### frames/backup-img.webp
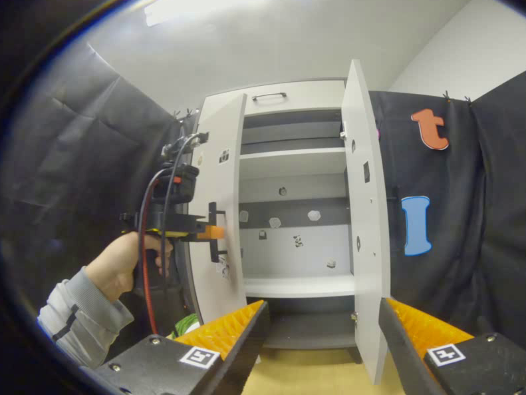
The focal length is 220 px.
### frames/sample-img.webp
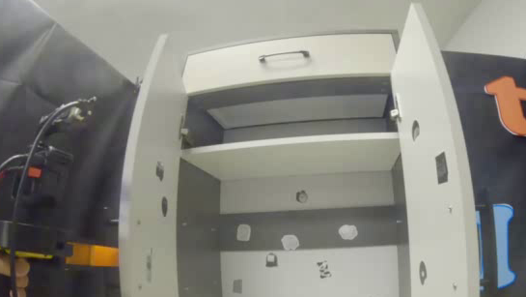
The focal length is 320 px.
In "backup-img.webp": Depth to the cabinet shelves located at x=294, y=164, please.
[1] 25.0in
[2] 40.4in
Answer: [1]
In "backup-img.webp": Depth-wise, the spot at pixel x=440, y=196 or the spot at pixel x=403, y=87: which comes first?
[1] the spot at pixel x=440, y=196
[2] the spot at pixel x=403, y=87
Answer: [1]
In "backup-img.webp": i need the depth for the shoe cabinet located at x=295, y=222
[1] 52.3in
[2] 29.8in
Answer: [2]
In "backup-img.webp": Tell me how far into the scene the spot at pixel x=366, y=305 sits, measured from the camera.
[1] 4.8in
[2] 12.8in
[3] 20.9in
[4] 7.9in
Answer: [2]
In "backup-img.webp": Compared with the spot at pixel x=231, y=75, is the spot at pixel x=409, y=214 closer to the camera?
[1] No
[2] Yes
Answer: [2]
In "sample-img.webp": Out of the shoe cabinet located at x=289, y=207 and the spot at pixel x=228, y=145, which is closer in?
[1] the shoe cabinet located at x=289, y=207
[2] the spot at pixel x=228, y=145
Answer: [2]
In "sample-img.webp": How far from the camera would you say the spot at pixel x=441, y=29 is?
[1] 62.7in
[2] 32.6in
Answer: [1]
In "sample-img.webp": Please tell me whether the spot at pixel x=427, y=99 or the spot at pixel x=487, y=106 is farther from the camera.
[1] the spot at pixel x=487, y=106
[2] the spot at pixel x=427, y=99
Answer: [1]
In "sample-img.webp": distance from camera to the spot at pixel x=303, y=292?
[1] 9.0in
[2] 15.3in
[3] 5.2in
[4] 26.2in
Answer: [4]
